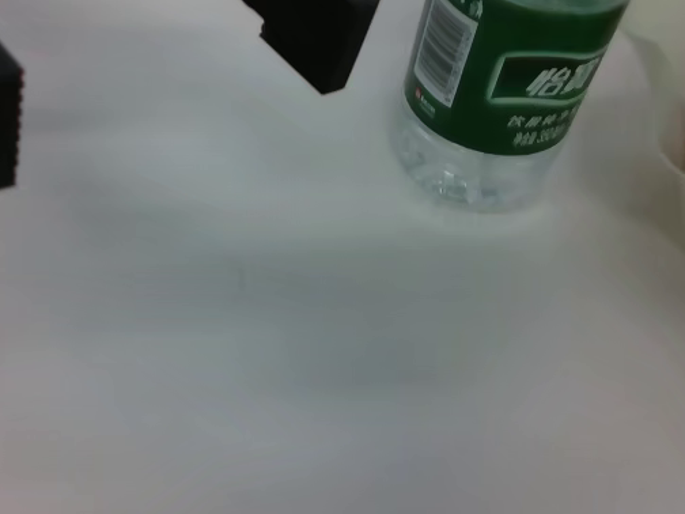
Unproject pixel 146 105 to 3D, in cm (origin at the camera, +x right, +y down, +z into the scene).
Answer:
(-7.3, -5.6, 30.4)

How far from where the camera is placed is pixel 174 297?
0.819 feet

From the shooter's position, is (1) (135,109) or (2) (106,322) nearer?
(2) (106,322)

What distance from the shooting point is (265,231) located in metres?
0.272

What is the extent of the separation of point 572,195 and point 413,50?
8.3 cm

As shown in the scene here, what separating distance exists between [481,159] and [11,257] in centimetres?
15.3

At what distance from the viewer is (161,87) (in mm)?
312

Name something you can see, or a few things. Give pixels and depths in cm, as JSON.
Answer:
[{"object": "bottle", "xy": [514, 64], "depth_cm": 24.6}]

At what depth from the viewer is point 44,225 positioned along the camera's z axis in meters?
0.260

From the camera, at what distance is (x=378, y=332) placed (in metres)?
0.253

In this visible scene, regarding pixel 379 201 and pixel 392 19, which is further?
pixel 392 19

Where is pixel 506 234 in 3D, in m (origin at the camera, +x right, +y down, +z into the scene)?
(0.057, -0.008, 0.289)

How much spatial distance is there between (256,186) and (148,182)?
0.120ft

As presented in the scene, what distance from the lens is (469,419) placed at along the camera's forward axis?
9.38 inches

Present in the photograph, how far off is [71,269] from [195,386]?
0.184 feet

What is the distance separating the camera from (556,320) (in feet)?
0.877

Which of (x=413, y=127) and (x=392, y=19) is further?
(x=392, y=19)

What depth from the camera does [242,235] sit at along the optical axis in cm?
27.0
